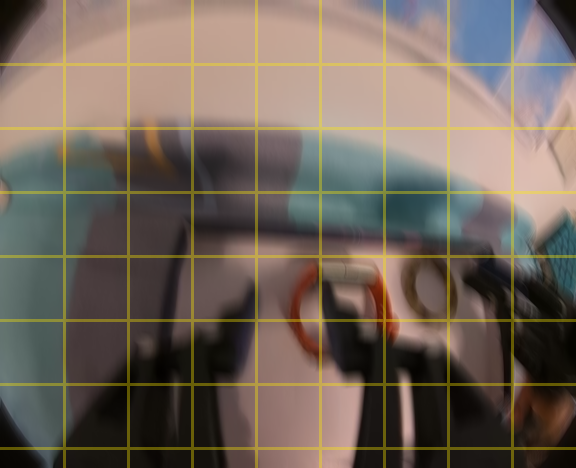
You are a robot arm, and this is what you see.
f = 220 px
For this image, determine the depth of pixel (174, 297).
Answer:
roughly 10.2 cm
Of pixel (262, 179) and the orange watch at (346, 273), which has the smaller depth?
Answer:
the orange watch at (346, 273)
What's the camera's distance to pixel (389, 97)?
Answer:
roughly 13.4 cm
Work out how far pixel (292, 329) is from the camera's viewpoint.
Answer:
roughly 12.5 cm
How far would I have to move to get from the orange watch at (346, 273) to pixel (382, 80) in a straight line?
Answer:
roughly 14.0 cm
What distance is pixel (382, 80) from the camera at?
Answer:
roughly 12.3 cm
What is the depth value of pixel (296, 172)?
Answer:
roughly 17.0 cm
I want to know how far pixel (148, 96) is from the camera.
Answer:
roughly 12.0 cm
